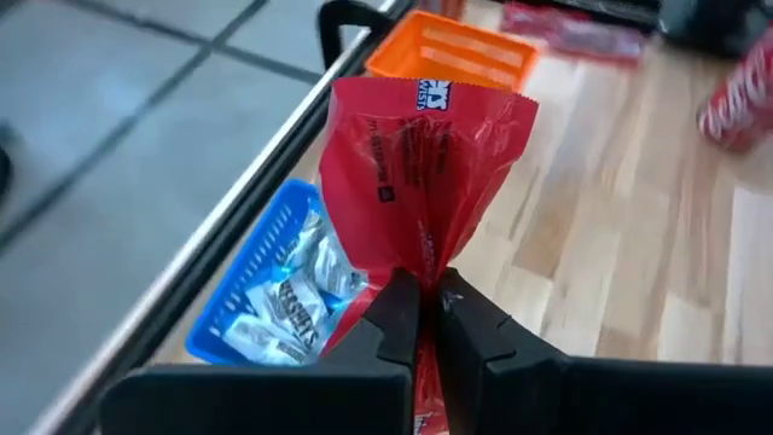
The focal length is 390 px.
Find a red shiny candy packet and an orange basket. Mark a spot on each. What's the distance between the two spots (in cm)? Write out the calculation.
Red shiny candy packet: pixel (428, 137), depth ≈ 9.4 cm
Orange basket: pixel (439, 48), depth ≈ 46.1 cm
Difference in the image plane ≈ 19.0 cm
Depth difference = 46.1 − 9.4 = 36.7 cm
Straight-line distance = √(difference in the image plane² + depth difference²) = √(19.0² + 36.7²) = 41.3 cm
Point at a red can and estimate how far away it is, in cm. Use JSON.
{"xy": [737, 114], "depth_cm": 36.7}
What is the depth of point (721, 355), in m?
0.301
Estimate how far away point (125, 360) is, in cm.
30.6
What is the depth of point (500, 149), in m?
0.097
